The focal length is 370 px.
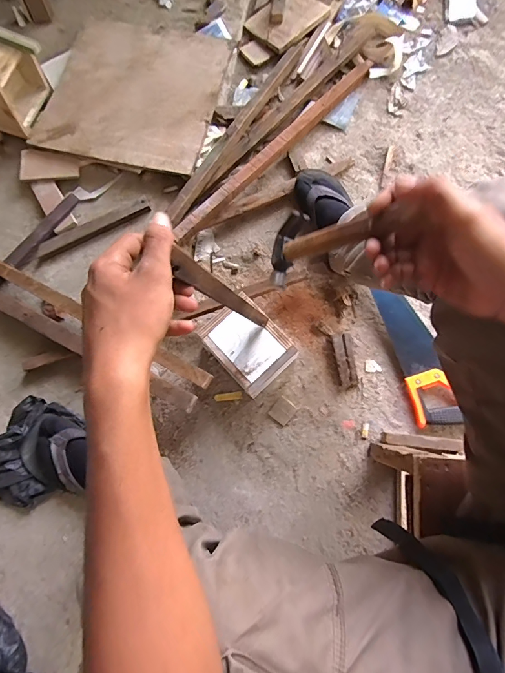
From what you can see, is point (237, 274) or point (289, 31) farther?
point (289, 31)

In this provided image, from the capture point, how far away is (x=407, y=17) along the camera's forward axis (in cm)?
94.3

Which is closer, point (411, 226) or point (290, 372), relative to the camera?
point (411, 226)

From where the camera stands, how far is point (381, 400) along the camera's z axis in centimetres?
75.9

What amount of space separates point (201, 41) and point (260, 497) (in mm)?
1027

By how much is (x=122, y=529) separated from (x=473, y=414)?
14.36 inches

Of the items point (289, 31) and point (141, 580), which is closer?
point (141, 580)

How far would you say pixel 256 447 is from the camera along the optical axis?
30.04 inches

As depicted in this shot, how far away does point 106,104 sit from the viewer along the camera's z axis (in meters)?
0.86

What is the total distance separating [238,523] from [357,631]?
1.466 ft

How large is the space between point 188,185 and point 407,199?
0.60m

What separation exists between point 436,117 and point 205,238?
0.63 metres

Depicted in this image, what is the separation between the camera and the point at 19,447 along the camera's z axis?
2.241 ft

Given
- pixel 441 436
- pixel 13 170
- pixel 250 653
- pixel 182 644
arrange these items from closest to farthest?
pixel 182 644, pixel 250 653, pixel 441 436, pixel 13 170

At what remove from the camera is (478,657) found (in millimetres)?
338

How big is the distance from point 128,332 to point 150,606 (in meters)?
0.16

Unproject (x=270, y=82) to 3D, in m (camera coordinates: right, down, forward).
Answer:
(0.043, -0.589, 0.868)

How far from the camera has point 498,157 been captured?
0.88m

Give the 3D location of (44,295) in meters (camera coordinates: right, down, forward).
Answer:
(-0.420, -0.083, 0.754)

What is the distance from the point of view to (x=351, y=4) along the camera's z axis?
93.2 centimetres

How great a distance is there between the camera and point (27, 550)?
0.70m

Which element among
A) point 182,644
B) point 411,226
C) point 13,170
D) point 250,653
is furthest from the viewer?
point 13,170

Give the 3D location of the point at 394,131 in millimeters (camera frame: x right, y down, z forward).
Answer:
(334, -483, 882)
